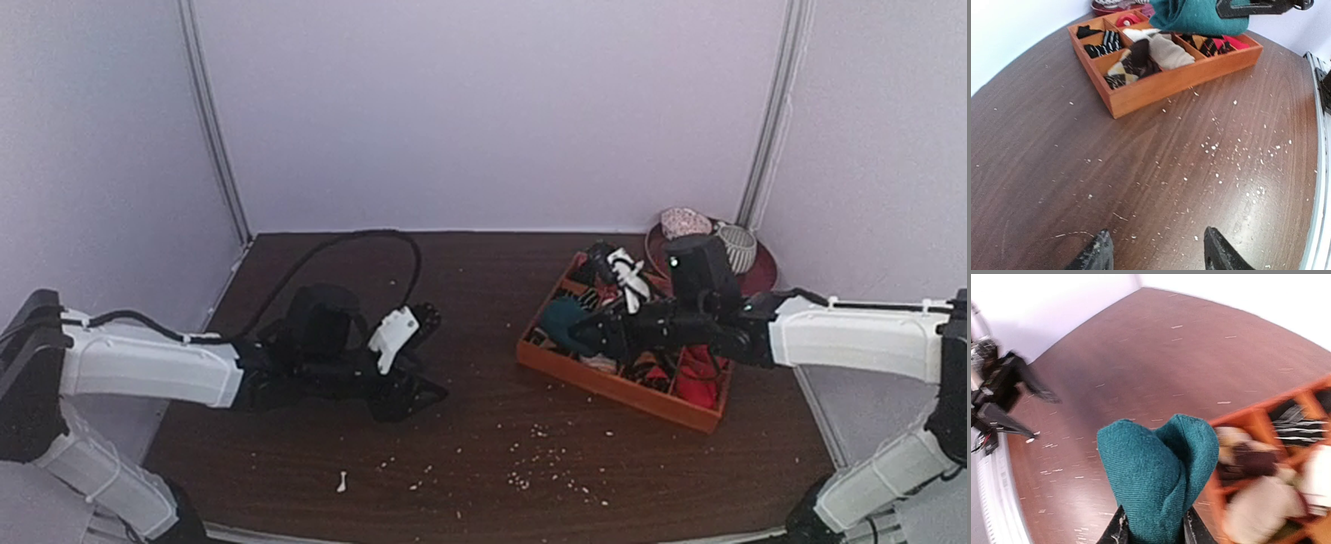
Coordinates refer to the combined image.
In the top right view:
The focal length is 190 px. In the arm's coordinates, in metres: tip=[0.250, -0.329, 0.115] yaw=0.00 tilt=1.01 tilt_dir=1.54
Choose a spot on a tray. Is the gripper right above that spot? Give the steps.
Tray: pixel (1139, 93)
Going straight down, the gripper lands at: (1155, 243)
Offset right in the image ≈ -0.023 m
Offset up in the image ≈ 0.186 m
Image right, in the arm's axes = (cos(yaw), sin(yaw)) = (cos(0.00), sin(0.00)) = (1.000, 0.000)
Image up, in the arm's axes = (-sin(yaw), cos(yaw)) = (0.000, 1.000)
Move = offset right × image right + offset up × image up = -0.023 × (1.000, 0.000) + 0.186 × (0.000, 1.000) = (-0.023, 0.186) m
New position = tip + move = (0.250, -0.329) + (-0.023, 0.186) = (0.227, -0.143) m
Distance to move = √((-0.023)² + 0.186²) = 0.187 m
Lined up (within 0.02 m)? 0.187 ≥ 0.02, so no
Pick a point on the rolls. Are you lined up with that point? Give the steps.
Rolls: pixel (1170, 53)
Going straight down, the gripper lands at: (1155, 243)
Offset right in the image ≈ 0.020 m
Offset up in the image ≈ 0.250 m
Image right, in the arm's axes = (cos(yaw), sin(yaw)) = (cos(0.00), sin(0.00)) = (1.000, 0.000)
Image up, in the arm's axes = (-sin(yaw), cos(yaw)) = (0.000, 1.000)
Move = offset right × image right + offset up × image up = 0.020 × (1.000, 0.000) + 0.250 × (0.000, 1.000) = (0.020, 0.250) m
New position = tip + move = (0.250, -0.329) + (0.020, 0.250) = (0.270, -0.079) m
Distance to move = √(0.020² + 0.250²) = 0.251 m
Lined up (within 0.02 m)? 0.251 ≥ 0.02, so no
